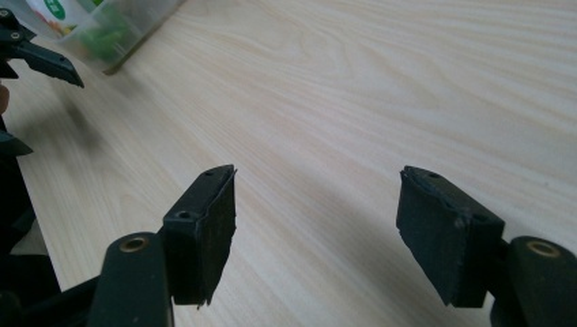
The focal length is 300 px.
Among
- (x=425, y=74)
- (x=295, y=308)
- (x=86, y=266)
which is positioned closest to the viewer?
(x=295, y=308)

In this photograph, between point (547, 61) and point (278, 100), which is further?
point (278, 100)

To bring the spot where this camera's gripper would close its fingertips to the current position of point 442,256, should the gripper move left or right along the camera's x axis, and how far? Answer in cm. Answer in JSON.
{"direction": "right", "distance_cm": 3.1}

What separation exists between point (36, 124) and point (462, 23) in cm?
41.2

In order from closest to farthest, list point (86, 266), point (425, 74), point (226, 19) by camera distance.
1. point (425, 74)
2. point (86, 266)
3. point (226, 19)

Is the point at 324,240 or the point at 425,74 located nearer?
the point at 324,240

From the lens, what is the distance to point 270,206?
0.170 metres

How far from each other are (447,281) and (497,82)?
127mm

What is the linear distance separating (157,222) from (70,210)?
9.8cm

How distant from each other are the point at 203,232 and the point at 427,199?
0.197 feet

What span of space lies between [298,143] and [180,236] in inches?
4.82

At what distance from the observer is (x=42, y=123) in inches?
12.55

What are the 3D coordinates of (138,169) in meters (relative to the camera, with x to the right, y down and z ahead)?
(-0.116, 0.005, 0.228)

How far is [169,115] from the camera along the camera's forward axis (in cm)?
24.3

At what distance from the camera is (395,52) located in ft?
0.609

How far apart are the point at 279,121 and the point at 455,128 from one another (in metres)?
0.102

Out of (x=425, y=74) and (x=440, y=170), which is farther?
(x=425, y=74)

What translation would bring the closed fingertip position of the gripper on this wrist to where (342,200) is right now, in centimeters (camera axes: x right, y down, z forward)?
(1.9, 1.3, 4.3)

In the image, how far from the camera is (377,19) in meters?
0.204

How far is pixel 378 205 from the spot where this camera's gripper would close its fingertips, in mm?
52

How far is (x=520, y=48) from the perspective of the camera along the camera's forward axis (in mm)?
156

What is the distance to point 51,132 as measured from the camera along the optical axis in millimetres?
304

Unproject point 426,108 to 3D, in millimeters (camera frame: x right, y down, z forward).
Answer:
(75, -30, 161)

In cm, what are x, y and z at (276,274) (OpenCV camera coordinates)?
(-0.6, 5.7, 15.1)

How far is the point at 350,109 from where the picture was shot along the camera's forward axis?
17.9 cm

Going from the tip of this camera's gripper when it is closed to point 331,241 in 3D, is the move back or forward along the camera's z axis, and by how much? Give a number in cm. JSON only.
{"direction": "forward", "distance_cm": 3.6}

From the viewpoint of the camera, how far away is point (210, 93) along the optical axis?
0.236 meters
